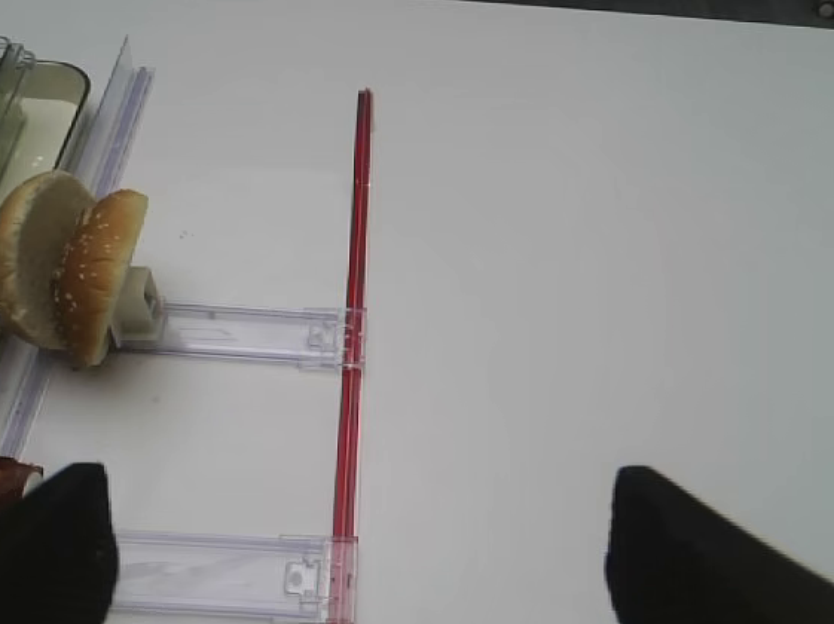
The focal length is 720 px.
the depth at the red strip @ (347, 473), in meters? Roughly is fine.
Depth: 0.36m.
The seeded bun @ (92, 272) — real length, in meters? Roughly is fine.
0.08m end to end.
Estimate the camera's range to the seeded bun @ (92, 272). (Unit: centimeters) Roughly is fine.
Roughly 33cm.
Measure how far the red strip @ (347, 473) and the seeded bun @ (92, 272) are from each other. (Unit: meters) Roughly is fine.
Looks like 0.15m.
